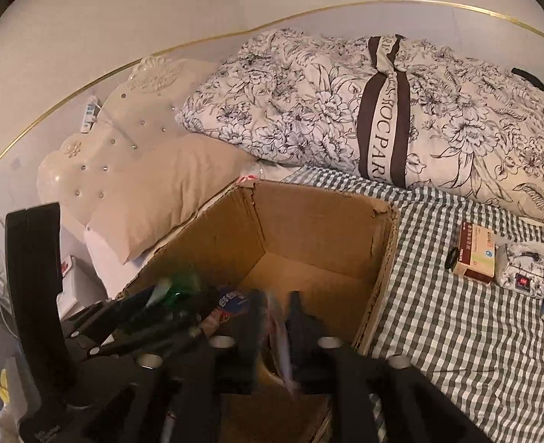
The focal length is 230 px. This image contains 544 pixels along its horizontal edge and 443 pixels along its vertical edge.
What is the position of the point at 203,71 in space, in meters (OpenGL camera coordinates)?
(-0.380, 0.838, -1.072)

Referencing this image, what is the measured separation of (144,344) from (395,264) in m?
0.345

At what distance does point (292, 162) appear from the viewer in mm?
620

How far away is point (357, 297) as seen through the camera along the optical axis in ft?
0.986

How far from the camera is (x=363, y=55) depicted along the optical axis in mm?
600

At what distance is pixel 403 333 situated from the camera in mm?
240

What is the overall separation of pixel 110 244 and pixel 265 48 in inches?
33.91

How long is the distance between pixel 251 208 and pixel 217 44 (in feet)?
4.679

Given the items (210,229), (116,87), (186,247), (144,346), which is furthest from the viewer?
(116,87)

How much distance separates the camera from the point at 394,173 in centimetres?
44.2

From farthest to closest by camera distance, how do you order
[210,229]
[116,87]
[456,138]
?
[116,87] → [456,138] → [210,229]

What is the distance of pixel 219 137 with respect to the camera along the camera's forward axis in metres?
0.669

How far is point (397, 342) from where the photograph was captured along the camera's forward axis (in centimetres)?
23.3

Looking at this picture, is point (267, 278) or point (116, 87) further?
point (116, 87)

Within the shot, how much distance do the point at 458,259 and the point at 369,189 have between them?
24.3 centimetres

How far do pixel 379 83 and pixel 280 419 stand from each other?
0.678 meters

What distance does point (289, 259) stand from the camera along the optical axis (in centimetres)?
38.4

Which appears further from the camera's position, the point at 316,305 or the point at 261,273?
the point at 261,273

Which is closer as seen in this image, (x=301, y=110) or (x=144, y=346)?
(x=144, y=346)

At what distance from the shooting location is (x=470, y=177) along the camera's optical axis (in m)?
0.335

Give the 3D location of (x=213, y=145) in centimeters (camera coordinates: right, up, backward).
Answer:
(-17.1, 22.7, -65.5)

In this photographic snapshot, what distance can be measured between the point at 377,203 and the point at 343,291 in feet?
0.472

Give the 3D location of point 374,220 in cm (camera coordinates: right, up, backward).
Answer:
(11.5, 0.2, -24.7)
